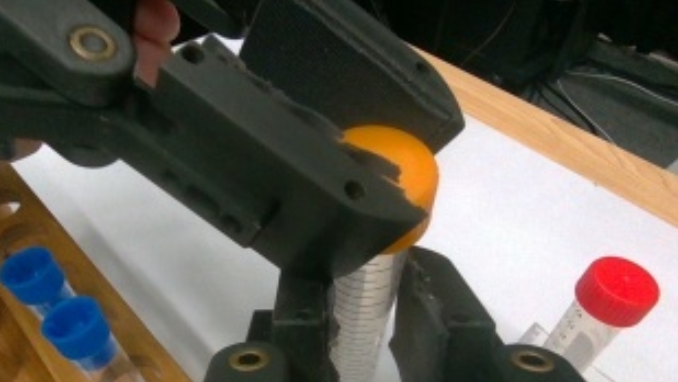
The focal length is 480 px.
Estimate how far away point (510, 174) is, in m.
0.377
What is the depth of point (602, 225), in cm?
34.3
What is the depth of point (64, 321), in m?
0.139
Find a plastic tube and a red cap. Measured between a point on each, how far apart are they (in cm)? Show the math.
Plastic tube: pixel (75, 328), depth ~ 13.9 cm
Red cap: pixel (617, 288), depth ~ 14.3 cm
Difference across the image ~ 16.2 cm
Depth difference = 14.3 - 13.9 = 0.4 cm
Straight-line distance = sqrt(difference across the image**2 + depth difference**2) = sqrt(16.2**2 + 0.4**2) = 16.2 cm
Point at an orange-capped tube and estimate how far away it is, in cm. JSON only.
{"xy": [363, 293], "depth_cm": 10.5}
